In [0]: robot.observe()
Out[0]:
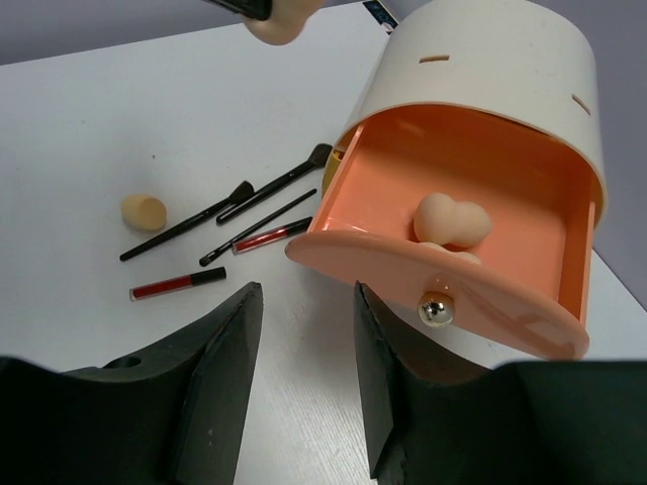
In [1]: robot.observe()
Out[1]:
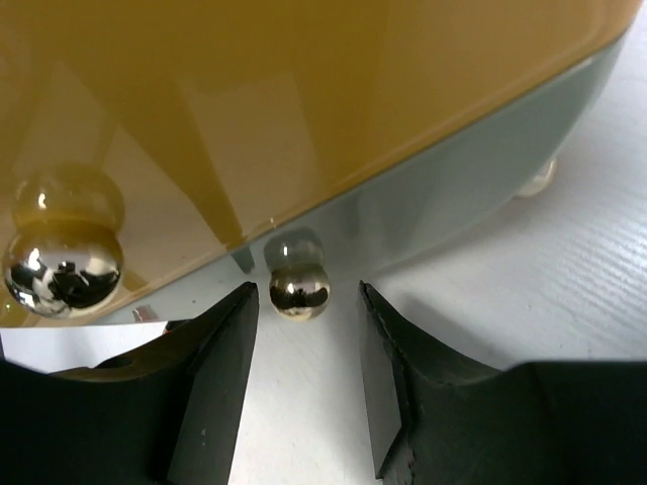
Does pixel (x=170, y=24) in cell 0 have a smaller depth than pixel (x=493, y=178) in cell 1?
No.

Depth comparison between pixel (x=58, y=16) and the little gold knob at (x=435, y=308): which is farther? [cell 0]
pixel (x=58, y=16)

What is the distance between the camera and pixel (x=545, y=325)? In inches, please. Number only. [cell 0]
9.1

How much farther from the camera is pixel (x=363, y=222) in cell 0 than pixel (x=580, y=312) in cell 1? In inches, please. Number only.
6.3

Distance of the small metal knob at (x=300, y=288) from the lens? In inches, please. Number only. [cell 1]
5.1

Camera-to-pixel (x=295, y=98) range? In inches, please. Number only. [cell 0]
24.1

